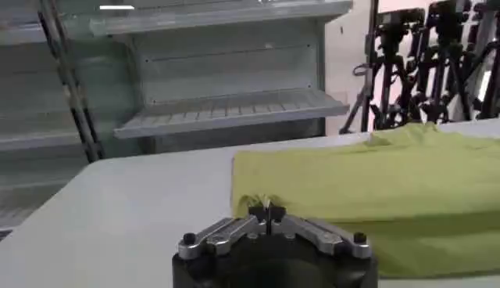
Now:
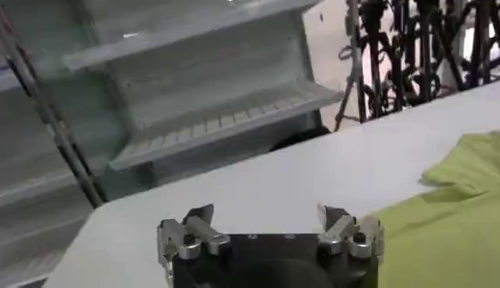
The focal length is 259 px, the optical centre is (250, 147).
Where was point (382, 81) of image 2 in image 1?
[390, 103]
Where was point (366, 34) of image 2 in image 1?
[382, 54]
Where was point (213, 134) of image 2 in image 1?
[218, 121]
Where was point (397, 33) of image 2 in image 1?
[412, 59]
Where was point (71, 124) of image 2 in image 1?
[86, 89]
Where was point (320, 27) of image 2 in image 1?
[339, 40]
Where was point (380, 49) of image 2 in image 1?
[393, 72]
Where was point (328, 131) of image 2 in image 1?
hidden
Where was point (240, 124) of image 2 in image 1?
[245, 117]
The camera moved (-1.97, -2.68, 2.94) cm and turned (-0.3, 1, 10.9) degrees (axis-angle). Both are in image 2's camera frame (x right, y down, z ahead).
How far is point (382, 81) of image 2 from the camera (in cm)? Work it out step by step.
In image 1: (390, 103)
Lens distortion: small
Corrected for the turn = (390, 103) rotated by (0.3, -1, -10.9) degrees = (374, 77)
Parallax in x = 374 − 382 = -8 px, too small to triangulate
Depth by eye ≈ 109.3 cm
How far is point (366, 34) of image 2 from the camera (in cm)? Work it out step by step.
In image 1: (382, 54)
Lens distortion: small
Corrected for the turn = (382, 54) rotated by (0.3, -1, -10.9) degrees = (357, 30)
Parallax in x = 357 − 366 = -9 px, too small to triangulate
Depth by eye ≈ 109.7 cm
